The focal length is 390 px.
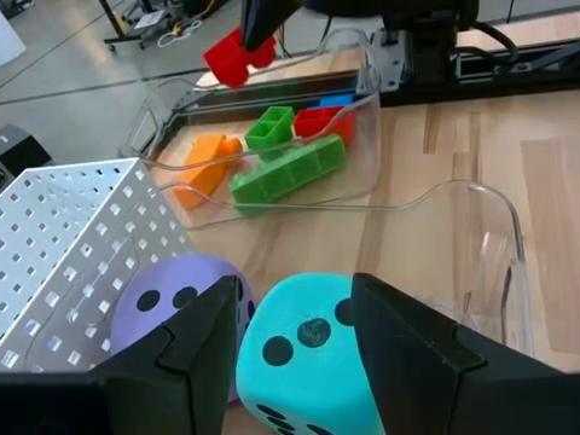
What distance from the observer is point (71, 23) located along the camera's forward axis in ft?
17.093

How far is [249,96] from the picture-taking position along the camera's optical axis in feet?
1.879

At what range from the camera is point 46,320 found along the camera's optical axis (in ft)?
0.757

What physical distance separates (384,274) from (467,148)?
0.172 m

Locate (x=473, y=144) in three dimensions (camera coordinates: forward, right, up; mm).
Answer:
(402, 181, 73)

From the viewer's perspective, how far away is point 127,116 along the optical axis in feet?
9.687

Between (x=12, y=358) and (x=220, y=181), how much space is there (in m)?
0.293

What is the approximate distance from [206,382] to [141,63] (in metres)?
4.202

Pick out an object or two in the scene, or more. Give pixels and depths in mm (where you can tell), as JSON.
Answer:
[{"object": "orange brick", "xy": [207, 162], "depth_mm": 443}, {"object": "clear bin", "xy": [357, 115]}, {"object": "teal die", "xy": [308, 355], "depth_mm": 199}]

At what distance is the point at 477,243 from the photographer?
0.320m

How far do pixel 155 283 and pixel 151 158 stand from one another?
0.323 meters

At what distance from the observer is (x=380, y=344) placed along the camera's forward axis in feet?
0.283

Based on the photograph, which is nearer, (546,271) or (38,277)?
(546,271)

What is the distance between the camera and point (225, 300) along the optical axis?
0.086 m

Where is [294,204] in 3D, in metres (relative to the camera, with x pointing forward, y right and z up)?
(0.407, 0.003, 0.013)

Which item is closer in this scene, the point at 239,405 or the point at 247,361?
the point at 247,361

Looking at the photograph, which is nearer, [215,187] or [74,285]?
[74,285]

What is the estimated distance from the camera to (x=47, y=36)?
5.105 meters
